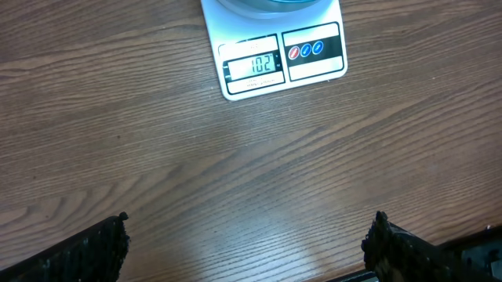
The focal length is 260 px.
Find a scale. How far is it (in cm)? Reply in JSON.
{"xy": [279, 52], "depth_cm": 29.1}
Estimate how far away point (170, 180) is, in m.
0.311
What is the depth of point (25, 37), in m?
0.281
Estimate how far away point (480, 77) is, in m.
0.337
